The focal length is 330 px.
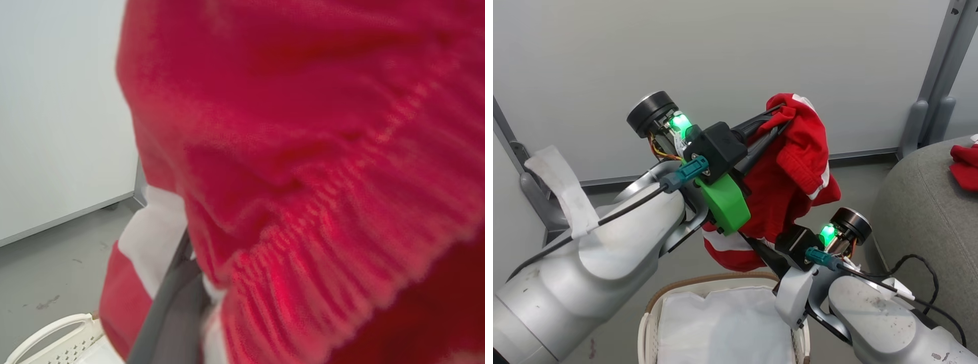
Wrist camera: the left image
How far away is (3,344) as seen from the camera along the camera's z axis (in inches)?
19.08

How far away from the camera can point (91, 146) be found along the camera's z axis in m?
0.61

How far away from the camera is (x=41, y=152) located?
52.9 centimetres

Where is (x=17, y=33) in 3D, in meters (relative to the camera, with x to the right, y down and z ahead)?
(-0.297, -0.199, 0.402)

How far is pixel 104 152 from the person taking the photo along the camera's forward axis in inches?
25.41

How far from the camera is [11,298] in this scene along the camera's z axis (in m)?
0.55

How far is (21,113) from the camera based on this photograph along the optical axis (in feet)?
1.52

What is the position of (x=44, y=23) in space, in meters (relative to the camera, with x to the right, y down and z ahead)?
(-0.272, -0.220, 0.424)

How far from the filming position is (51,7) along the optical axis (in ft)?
1.38

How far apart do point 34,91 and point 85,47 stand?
0.346 feet

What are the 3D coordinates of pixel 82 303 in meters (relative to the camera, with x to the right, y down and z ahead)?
(-0.306, 0.234, 0.588)

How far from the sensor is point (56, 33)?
444 mm

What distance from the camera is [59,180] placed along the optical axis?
594 millimetres

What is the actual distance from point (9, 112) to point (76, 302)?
36.6cm
